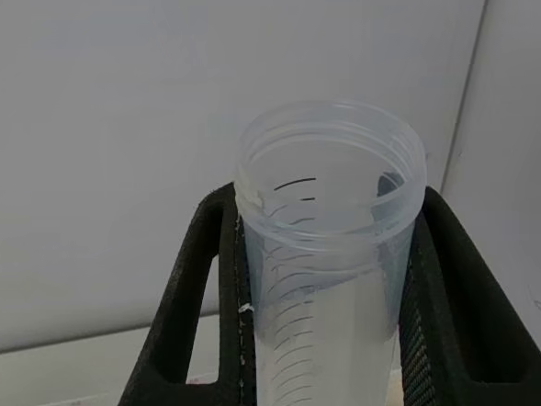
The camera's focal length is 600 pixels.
The estimated depth of the spot at pixel 526,208 from the camera is 37.2 cm.
For the spot at pixel 73,347 versus the emptied test tube at 325,292, closer to the camera is the emptied test tube at 325,292.
The estimated depth of the spot at pixel 500,244 from the camera is 41.1 cm.
